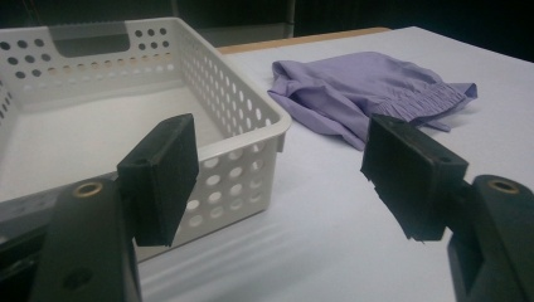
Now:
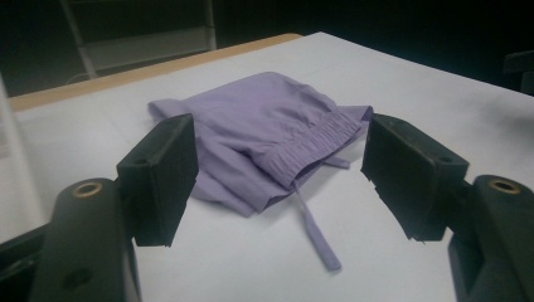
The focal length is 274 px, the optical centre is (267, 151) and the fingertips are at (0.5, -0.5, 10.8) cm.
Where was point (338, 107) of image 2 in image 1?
[442, 81]
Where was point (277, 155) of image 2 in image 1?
[391, 106]
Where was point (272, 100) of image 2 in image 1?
[377, 72]
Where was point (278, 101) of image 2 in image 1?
[383, 73]
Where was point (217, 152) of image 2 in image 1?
[339, 99]
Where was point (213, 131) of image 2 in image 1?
[331, 86]
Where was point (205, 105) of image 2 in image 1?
[322, 68]
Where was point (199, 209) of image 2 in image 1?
[321, 140]
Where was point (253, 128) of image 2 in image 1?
[365, 88]
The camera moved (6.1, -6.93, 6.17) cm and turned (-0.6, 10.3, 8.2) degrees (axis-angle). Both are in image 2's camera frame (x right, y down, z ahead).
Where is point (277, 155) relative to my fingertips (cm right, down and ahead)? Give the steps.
Same point in image 1: (391, 106)
Lens distortion: small
Corrected for the turn = (391, 106) rotated by (0.6, -10.3, -8.2) degrees = (329, 93)
Parallax in y = 93 - 155 = -62 px
Pixels from centre = 93 - 151 = -58 px
Depth = (focal length * move down - pixels from centre * move ahead) / parallax = (274 * (-6.93) - (-58) * 6.17) / (-62) = (-1898.82 - (-357.86)) / (-62) = -1540.96 / (-62) = 24.9 cm
Right of the camera = (x - centre x) * depth / focal length = (277 - 267) * 24.9 / 274 = 0.9 cm
Down from the camera = (y - centre y) * depth / focal length = (155 - 151) * 24.9 / 274 = 0.4 cm
From the fingertips = (right, down, depth) - fingertips = (0.9, 0.4, 24.9) - (0.5, -0.5, 10.8) = (0.4, 0.9, 14.1) cm
Between the fingers? no
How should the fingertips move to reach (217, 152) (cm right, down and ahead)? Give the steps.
Same point in image 1: (339, 99)
Lens distortion: small
Corrected for the turn = (339, 99) rotated by (0.6, -10.3, -8.2) degrees = (280, 91)
Parallax in x = 280 - 217 = 63 px
Pixels from centre = 280 - 267 = 13 px
Depth = (focal length * move right - pixels from centre * move ahead) / parallax = (274 * 6.1 - 13 * 6.17) / 63 = (1671.4 - 80.21) / 63 = 1591.19 / 63 = 25.3 cm
Right of the camera = (x - centre x) * depth / focal length = (217 - 267) * 25.3 / 274 = -4.6 cm
Down from the camera = (y - centre y) * depth / focal length = (152 - 151) * 25.3 / 274 = 0.1 cm
From the fingertips = (right, down, depth) - fingertips = (-4.6, 0.1, 25.3) - (0.5, -0.5, 10.8) = (-5.1, 0.6, 14.5) cm
Between the fingers? no
